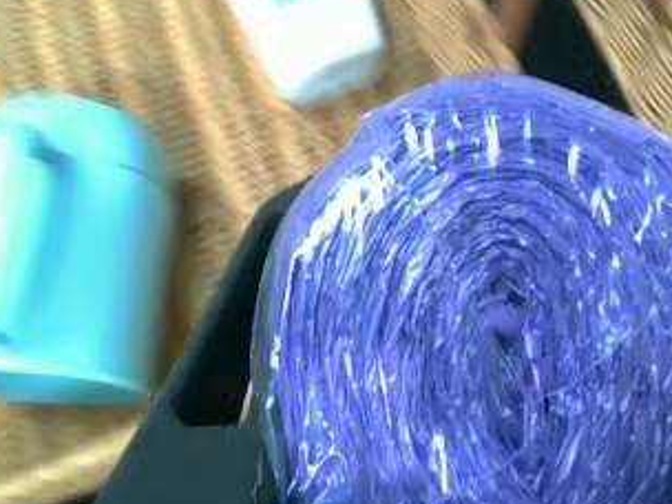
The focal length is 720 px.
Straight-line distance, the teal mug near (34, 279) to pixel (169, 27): 164 mm.
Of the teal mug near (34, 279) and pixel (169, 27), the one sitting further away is pixel (169, 27).
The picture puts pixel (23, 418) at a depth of 299 mm.
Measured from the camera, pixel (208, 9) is 347 mm away.
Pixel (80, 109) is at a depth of 258 mm.
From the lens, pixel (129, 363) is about 252 mm away.
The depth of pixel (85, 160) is 249 mm.
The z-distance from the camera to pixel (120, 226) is 250 mm.
